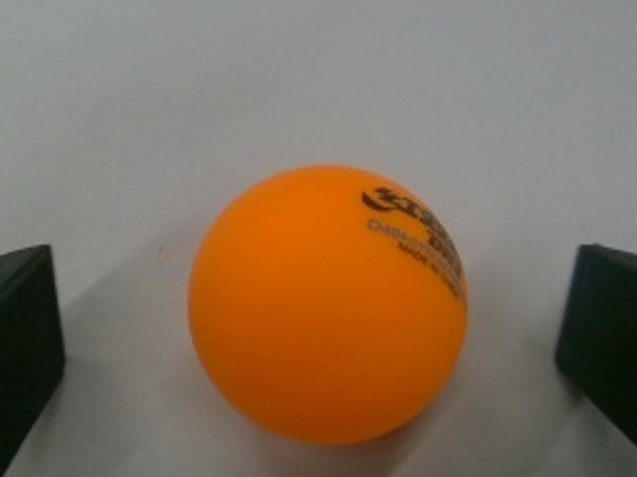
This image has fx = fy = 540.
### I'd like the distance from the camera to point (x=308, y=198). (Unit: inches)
2.8

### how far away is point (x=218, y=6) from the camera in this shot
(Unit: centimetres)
13.9

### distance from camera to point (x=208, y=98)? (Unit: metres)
0.125

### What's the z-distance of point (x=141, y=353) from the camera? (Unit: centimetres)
9.6

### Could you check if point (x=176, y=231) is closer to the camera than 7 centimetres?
no

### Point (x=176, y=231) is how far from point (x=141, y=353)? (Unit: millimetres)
26

